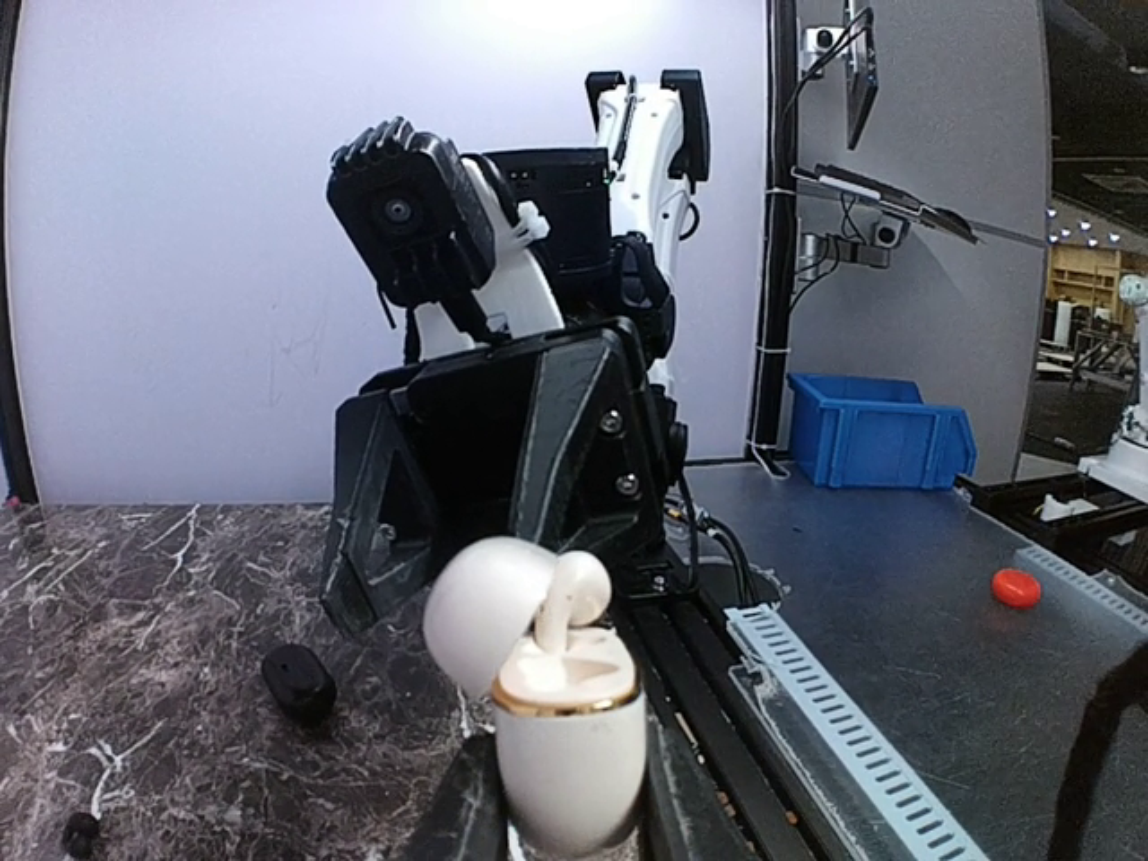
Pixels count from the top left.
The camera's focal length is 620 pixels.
Where along the depth axis is the perforated white strip seen at <930, 833>, counting from the camera? Round it. Answer: Maybe 23 cm.
